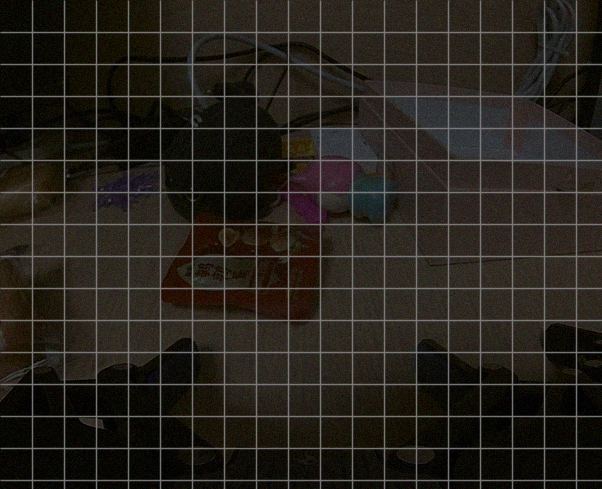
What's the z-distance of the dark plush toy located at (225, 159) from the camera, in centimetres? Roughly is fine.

22 centimeters

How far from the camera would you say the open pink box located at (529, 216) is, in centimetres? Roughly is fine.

19 centimeters

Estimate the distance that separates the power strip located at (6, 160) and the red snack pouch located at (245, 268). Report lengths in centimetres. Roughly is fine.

39 centimeters

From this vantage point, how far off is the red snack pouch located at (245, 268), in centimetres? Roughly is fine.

19 centimeters

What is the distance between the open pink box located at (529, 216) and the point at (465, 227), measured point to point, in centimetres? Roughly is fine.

5 centimeters

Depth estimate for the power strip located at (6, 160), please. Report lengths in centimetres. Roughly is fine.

35 centimeters

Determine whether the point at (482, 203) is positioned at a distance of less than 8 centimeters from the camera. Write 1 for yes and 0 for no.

0

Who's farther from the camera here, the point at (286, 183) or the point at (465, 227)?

the point at (286, 183)

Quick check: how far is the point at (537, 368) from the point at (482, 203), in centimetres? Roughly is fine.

9 centimeters

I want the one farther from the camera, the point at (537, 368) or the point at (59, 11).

the point at (59, 11)

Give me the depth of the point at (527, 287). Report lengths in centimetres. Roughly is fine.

19 centimeters

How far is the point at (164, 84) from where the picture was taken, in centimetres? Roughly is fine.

38 centimeters

